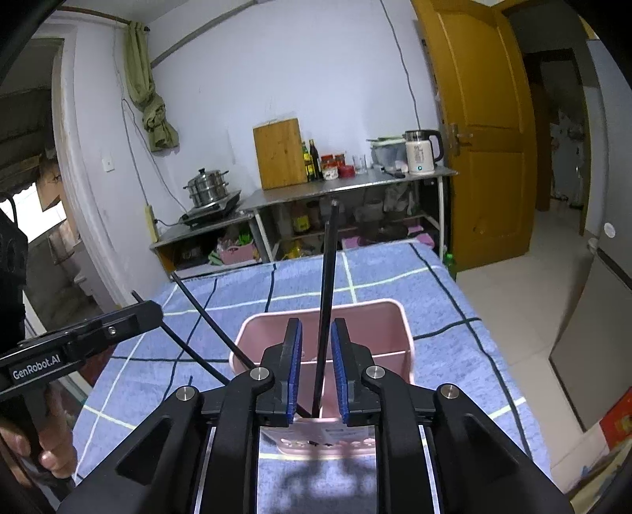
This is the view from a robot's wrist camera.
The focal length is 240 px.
Input: When you look at this picture and think about how far things are from the camera, which would you say is nearer, the spot at (337, 274) or the spot at (381, 95)?
Output: the spot at (337, 274)
Input: When you look at this picture and think about how far things are from the camera, which would you say is nearer, the spot at (333, 101) or the spot at (515, 339)?
Output: the spot at (515, 339)
Input: Camera-to-spot at (269, 86) range? I need it in cm.
Output: 125 centimeters
Input: Along the viewing direction, how far away is the spot at (367, 109)? I need it in cm.
Output: 131 centimeters
